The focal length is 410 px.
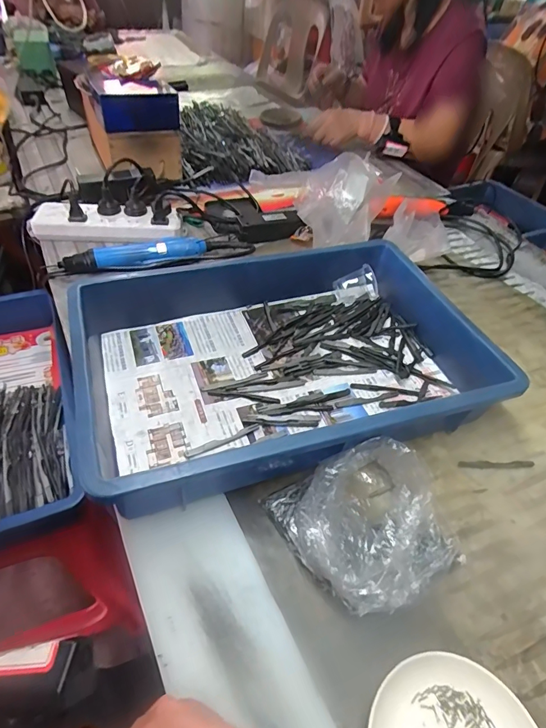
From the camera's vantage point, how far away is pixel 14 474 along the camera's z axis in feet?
1.649

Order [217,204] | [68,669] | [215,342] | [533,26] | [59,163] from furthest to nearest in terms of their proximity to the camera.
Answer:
[533,26] > [59,163] > [217,204] > [215,342] > [68,669]

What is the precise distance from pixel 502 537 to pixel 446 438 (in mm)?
110

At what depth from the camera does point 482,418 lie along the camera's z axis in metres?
0.483

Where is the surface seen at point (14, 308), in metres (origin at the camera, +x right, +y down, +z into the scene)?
(-0.446, -0.095, 0.712)

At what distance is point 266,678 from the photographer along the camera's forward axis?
295 millimetres

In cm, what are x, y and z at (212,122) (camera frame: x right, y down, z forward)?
(-14.3, -56.6, 96.9)

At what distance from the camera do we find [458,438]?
0.462m

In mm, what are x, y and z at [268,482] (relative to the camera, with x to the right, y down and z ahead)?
(-4, 116, 402)

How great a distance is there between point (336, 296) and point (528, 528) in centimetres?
36.1

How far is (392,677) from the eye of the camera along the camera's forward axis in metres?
0.298

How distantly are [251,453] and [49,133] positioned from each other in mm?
977

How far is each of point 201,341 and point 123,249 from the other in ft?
0.703

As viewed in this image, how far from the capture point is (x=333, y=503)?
36.4 cm

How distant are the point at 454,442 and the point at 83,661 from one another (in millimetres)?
389

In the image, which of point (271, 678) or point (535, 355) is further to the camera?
point (535, 355)

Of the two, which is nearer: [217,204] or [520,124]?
[217,204]

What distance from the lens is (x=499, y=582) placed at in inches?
14.15

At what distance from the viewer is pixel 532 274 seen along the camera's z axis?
69.3 cm

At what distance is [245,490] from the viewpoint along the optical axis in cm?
39.4

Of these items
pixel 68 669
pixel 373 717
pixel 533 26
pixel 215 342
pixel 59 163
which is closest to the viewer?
pixel 68 669

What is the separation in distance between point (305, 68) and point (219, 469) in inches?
90.19

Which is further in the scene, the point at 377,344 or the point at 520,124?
the point at 520,124
